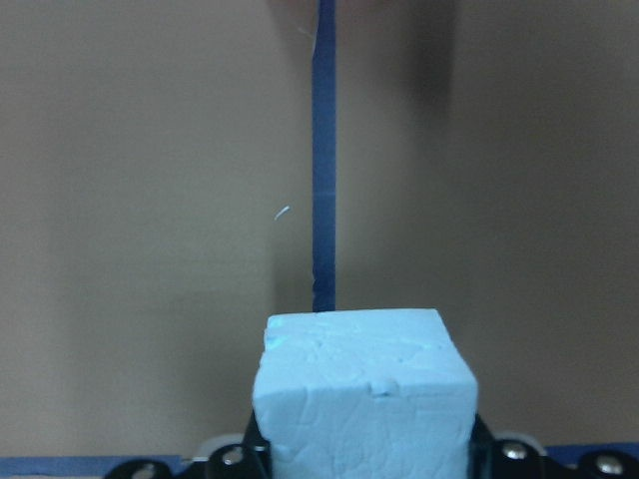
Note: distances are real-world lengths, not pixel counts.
Measure the straight-line distance from the spot at pixel (290, 292) to the spot at pixel (565, 424). Tell me briefly. They're about 6.2 inches apart.
Is the spot at pixel (166, 312) in excess of 4 inches from the lens? yes
What's the straight distance from the spot at pixel (615, 179) over to the spot at pixel (277, 440)? Tell me briefly. I'd say 7.9 inches.
What depth would a depth sensor at the camera report for the spot at pixel (615, 179)? Tell me briefly. About 8.7 inches.
Q: distance between the spot at pixel (166, 312) and the spot at pixel (478, 360)? Tell me briefly. I get 6.1 inches.
What's the camera's distance to the spot at pixel (290, 292)? Tell me briefly. I'd say 8.7 inches.
From where this photo was taken, how far away is the spot at pixel (277, 440)? Tell me briefly. Maybe 4.8 inches.
In this picture, how far from the camera is the spot at pixel (50, 84)? Tell me briefly. It's about 8.0 inches away.
